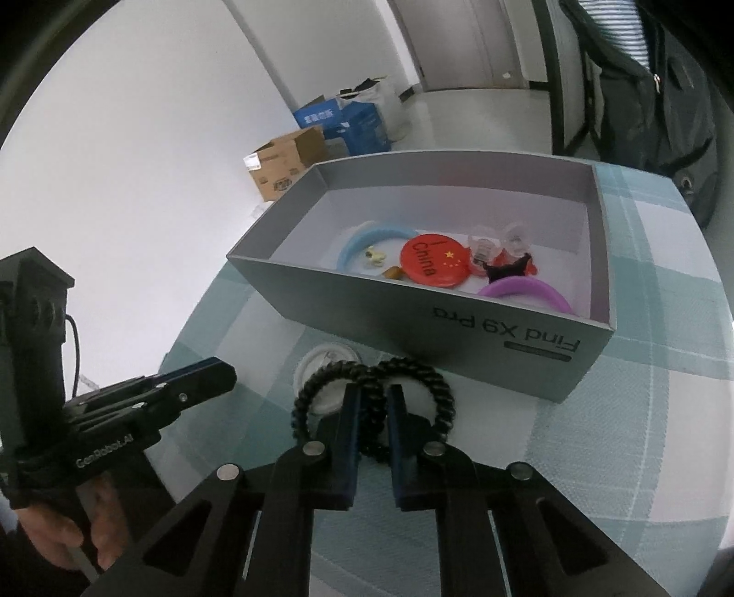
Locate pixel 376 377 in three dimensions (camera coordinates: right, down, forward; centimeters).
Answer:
(0.1, 2.7, 13.0)

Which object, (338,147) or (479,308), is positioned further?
(338,147)

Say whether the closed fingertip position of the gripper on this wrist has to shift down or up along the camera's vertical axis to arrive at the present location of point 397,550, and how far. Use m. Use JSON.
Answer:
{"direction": "down", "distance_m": 0.062}

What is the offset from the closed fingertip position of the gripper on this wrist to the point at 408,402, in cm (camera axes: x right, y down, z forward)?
(1.5, 0.3, 0.0)

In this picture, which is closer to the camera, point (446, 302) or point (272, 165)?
point (446, 302)

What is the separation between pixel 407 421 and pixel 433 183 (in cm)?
13.4

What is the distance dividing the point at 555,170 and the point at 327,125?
3.950 ft

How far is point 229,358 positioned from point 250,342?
0.070 ft

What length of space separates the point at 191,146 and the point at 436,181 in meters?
1.00

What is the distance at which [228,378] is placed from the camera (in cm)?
15.0

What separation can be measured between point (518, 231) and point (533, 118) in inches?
62.91

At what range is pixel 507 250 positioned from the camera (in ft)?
0.47

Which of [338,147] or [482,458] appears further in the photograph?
[338,147]

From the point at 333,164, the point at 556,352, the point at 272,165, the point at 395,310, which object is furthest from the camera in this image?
the point at 272,165

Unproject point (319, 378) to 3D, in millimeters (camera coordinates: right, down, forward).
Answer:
(-27, 29, 137)

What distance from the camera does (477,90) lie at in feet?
5.10

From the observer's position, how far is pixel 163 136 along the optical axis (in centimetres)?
58.9

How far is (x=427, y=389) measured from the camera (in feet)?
0.42

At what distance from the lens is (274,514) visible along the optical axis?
5.1 cm

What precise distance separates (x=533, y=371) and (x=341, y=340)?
10.6cm

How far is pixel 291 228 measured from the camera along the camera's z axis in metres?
0.18

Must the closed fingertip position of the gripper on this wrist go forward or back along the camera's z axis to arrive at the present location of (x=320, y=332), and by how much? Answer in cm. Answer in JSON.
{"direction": "forward", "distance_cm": 4.4}

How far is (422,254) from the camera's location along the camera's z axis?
163 millimetres

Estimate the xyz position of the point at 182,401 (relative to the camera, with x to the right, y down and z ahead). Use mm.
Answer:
(-104, 44, 123)

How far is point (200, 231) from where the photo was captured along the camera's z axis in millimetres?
837

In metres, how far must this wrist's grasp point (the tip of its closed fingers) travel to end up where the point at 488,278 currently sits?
0.08

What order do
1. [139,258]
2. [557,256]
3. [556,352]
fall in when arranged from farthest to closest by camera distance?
[139,258] → [557,256] → [556,352]
